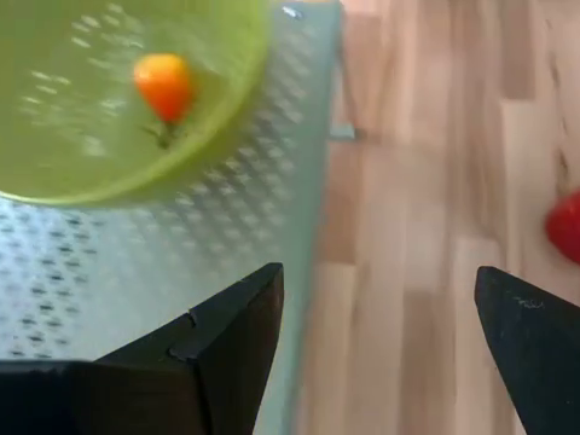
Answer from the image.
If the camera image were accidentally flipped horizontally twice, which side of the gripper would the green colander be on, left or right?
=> Left.
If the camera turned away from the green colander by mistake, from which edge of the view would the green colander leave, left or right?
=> Left.
